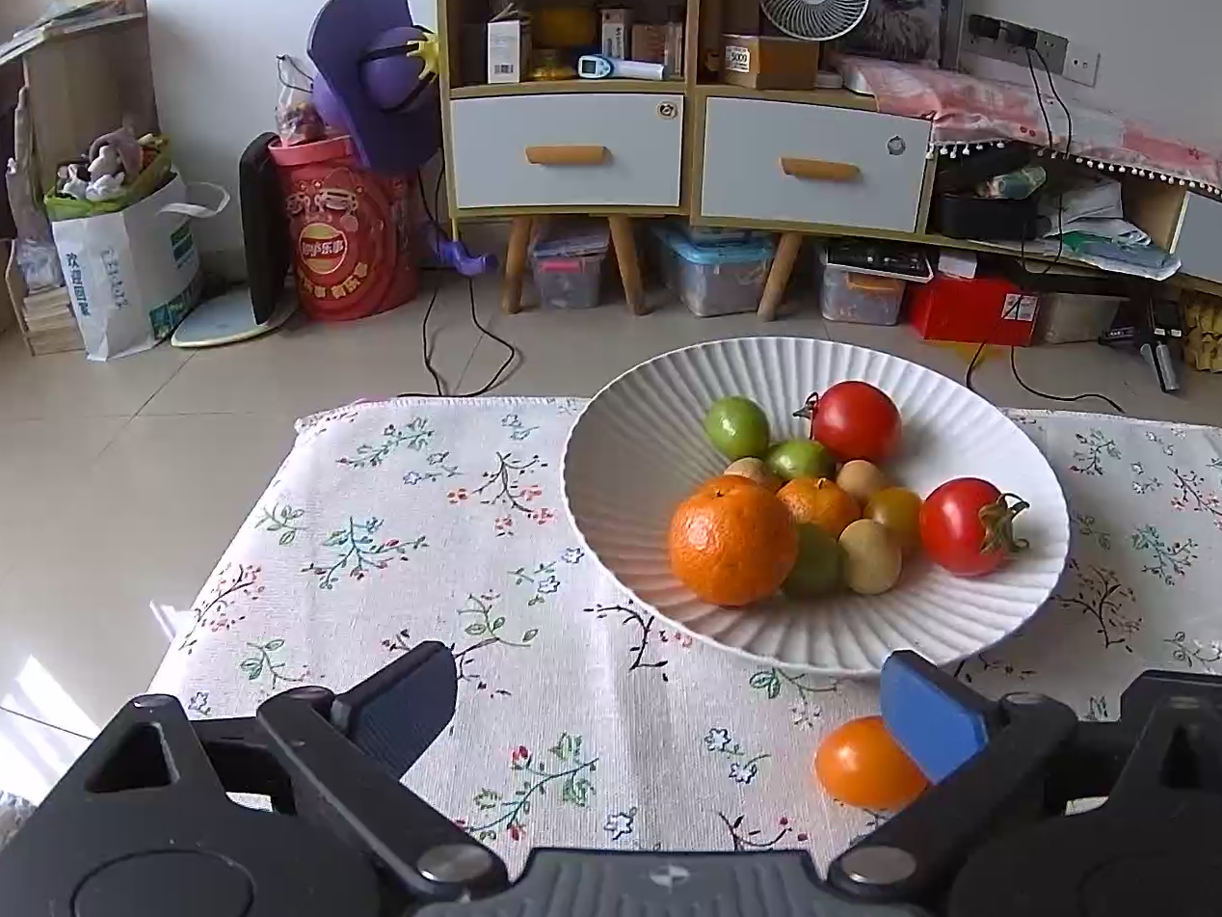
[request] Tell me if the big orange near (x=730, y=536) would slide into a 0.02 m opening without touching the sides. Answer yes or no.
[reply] No.
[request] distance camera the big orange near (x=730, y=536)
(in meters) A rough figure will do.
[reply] 0.22 m.
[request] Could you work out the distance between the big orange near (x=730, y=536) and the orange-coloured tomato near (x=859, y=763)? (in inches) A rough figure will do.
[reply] 3 in.
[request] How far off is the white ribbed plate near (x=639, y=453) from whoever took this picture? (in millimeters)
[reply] 306 mm.
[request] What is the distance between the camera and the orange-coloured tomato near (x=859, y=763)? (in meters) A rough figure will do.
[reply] 0.20 m.
